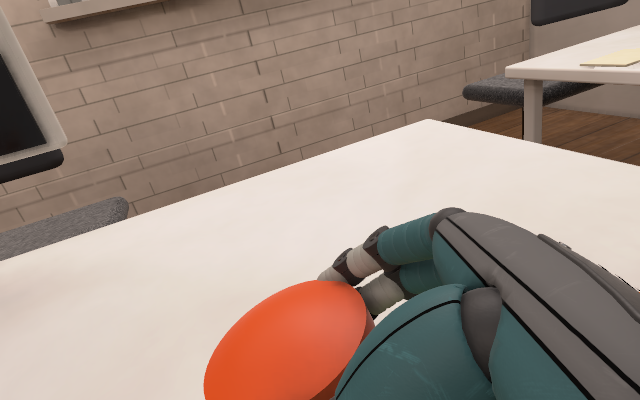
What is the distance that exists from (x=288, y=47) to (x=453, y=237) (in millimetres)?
2618

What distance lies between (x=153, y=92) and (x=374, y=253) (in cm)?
247.8

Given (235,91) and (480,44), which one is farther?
(480,44)

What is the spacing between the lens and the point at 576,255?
7.7cm

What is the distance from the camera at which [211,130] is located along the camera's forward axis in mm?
2501

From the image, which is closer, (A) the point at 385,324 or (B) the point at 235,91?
(A) the point at 385,324

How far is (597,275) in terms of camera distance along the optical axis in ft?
0.22

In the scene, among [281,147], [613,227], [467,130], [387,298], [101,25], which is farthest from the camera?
[281,147]

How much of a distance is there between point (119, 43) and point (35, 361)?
2192mm

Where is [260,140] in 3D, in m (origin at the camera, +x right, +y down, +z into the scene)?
(-0.404, -0.404, 2.637)

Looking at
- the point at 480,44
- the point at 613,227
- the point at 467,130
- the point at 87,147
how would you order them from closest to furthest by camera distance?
the point at 613,227
the point at 467,130
the point at 87,147
the point at 480,44

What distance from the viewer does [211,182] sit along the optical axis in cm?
260.9

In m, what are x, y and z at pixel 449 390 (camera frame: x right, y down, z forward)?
(0.023, 0.034, 0.069)

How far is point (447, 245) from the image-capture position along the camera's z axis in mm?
98

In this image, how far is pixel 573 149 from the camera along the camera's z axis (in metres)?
2.40

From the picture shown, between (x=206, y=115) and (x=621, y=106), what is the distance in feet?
9.23

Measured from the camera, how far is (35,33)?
79.84 inches

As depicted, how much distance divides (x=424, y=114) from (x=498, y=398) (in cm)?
315.6

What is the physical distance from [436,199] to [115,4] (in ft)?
7.03

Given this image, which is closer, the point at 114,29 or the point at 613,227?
the point at 613,227

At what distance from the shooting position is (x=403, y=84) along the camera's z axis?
9.477 ft

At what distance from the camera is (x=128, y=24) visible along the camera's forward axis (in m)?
2.16

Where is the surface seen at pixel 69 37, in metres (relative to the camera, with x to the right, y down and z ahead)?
(-1.345, -0.873, 2.084)
